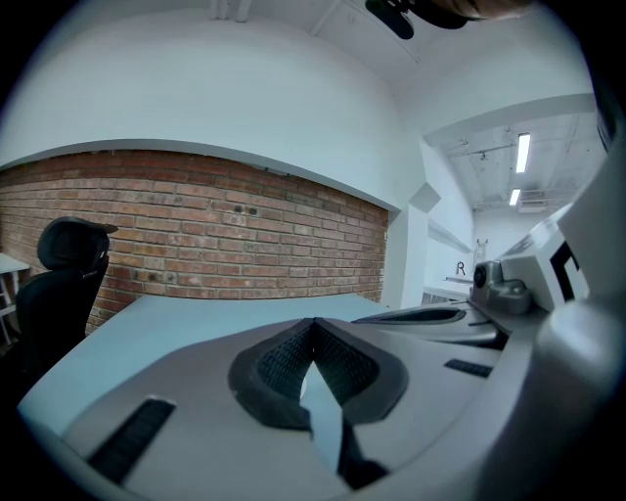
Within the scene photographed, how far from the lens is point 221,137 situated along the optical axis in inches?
18.30

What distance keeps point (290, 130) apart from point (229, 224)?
545 millimetres

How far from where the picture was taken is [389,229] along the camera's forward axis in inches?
44.58

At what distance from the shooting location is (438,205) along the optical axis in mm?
1466

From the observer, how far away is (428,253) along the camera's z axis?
1.669m

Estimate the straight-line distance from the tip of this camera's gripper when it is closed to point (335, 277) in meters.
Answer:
0.822

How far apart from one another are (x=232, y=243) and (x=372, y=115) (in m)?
1.364

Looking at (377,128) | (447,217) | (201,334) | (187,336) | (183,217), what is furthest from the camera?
(447,217)

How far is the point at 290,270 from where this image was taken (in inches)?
30.33

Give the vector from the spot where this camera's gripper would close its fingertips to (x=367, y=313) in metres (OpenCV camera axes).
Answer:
(0.253, 0.263, 0.534)

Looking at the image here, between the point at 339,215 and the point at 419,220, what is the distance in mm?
749

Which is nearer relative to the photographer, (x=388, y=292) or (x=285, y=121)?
(x=285, y=121)

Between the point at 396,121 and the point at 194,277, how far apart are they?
2013 mm

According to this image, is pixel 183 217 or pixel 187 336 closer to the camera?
pixel 187 336

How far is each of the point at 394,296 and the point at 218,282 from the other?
1177 mm

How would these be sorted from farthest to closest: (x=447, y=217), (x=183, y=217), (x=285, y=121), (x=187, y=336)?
(x=447, y=217) → (x=285, y=121) → (x=183, y=217) → (x=187, y=336)

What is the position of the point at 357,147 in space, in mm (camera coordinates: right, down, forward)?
(285, -642, 808)

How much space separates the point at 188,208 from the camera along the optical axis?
52.9 cm

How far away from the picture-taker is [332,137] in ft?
2.348

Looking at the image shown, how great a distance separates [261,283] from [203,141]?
2.259 ft

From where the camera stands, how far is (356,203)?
984 mm

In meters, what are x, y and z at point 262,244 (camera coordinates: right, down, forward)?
(-0.247, -0.018, 0.699)

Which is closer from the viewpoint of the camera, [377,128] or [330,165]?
[330,165]

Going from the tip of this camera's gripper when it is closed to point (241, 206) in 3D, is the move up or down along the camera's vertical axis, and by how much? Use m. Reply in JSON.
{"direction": "up", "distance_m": 0.248}

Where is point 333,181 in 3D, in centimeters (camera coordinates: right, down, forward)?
(11.0, -36.1, 75.4)

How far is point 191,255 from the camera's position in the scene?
0.543 meters

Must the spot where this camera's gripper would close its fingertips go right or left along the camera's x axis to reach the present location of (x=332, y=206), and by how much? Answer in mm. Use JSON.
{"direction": "right", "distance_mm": 111}
